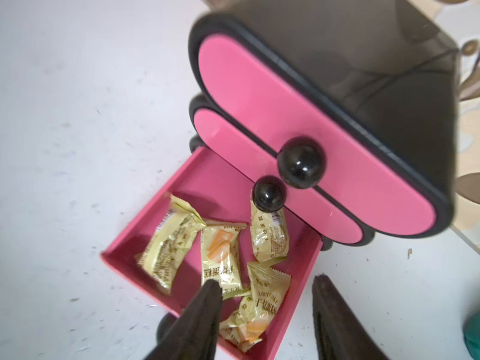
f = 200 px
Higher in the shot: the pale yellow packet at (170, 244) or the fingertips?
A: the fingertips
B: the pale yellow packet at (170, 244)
B: the pale yellow packet at (170, 244)

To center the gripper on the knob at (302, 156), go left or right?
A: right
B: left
A: right

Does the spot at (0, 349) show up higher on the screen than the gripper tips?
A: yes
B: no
B: no

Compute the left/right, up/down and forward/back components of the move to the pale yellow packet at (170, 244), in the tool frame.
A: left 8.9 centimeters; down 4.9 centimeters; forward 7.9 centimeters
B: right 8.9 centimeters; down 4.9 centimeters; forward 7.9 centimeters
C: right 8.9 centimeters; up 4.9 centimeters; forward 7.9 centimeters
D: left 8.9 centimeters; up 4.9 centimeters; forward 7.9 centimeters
A: left 8.9 centimeters; down 4.9 centimeters; forward 7.9 centimeters

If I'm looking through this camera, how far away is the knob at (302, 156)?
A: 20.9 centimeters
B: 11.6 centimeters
B: 11.6 centimeters

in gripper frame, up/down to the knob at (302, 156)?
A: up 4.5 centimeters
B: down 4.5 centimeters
A: up 4.5 centimeters

